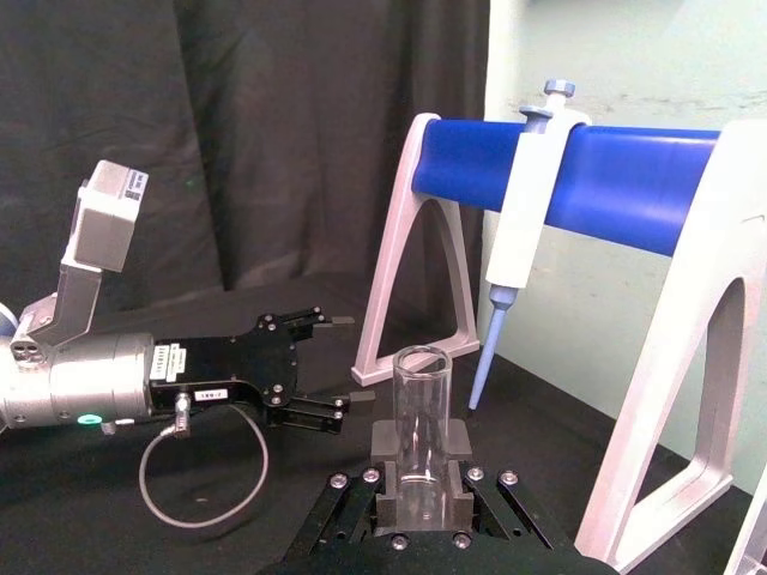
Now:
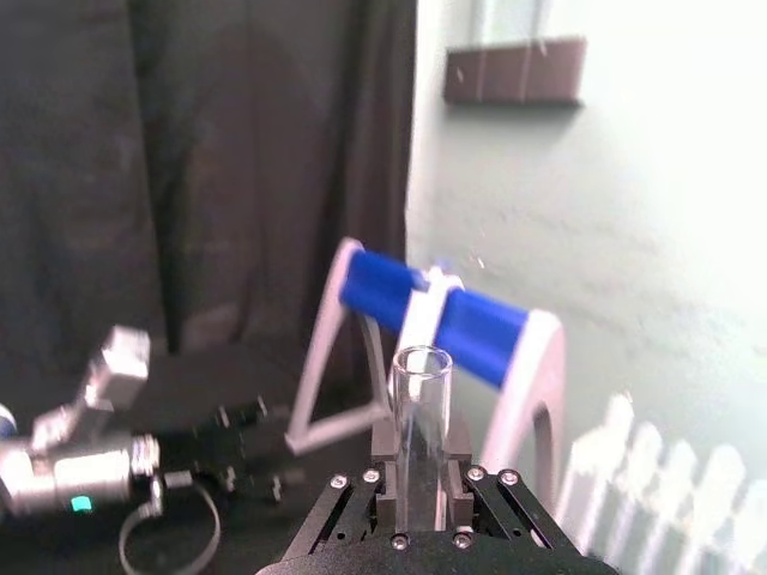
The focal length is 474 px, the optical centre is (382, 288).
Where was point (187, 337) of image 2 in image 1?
[243, 272]
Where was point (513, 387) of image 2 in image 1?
[696, 242]
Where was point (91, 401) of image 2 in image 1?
[70, 264]
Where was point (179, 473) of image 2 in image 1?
[213, 392]
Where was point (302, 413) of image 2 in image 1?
[370, 340]
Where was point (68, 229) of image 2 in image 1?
[105, 142]
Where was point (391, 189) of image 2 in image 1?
[466, 96]
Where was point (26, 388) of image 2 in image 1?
hidden
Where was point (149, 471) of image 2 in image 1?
[172, 383]
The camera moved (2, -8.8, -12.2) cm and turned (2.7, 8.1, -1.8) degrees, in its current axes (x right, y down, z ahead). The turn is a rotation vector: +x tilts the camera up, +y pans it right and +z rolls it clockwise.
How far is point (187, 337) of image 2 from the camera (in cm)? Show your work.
In image 1: (243, 272)
Lens distortion: small
Corrected for the turn = (243, 272) rotated by (-2.7, -8.1, 1.8) degrees = (167, 288)
Parallax in y = 288 − 337 = -49 px
Pixels from centre = 288 − 288 = 0 px
Depth = (focal length × move down − pixels from centre × move ahead) / parallax = (474 × (-8.8) − 0 × (-12.2)) / (-49) = (-4171.2 − 0) / (-49) = -4171.2 / (-49) = 85.1 cm
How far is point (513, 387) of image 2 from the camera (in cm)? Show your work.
In image 1: (696, 242)
Lens distortion: small
Corrected for the turn = (696, 242) rotated by (-2.7, -8.1, 1.8) degrees = (607, 275)
Parallax in y = 275 − 387 = -112 px
Pixels from centre = 275 − 288 = -13 px
Depth = (focal length × move down − pixels from centre × move ahead) / parallax = (474 × (-8.8) − (-13) × (-12.2)) / (-112) = (-4171.2 − 158.6) / (-112) = -4329.8 / (-112) = 38.7 cm
